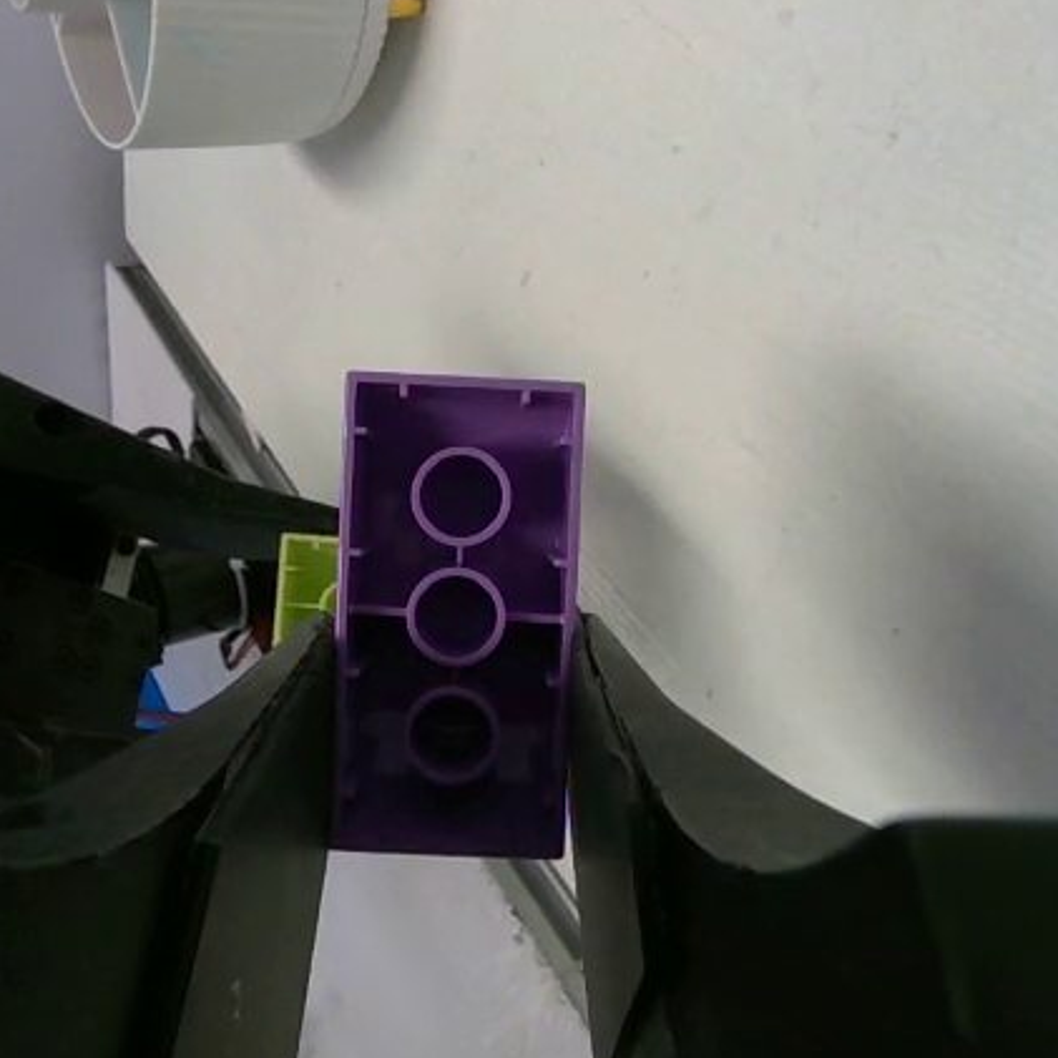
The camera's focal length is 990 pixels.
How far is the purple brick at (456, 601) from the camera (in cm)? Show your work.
Physical span ~ 6.5 cm
Endpoints: (444, 854), (467, 377)
Span in pixels = sqrt((467 - 444)**2 + (854 - 377)**2) = 478 px
Depth = focal length * physical span / span in pixels = 990 * 6.5 / 478 = 13.5 cm
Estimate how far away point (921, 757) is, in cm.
23.5
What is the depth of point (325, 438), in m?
0.492
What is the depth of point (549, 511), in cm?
13.7
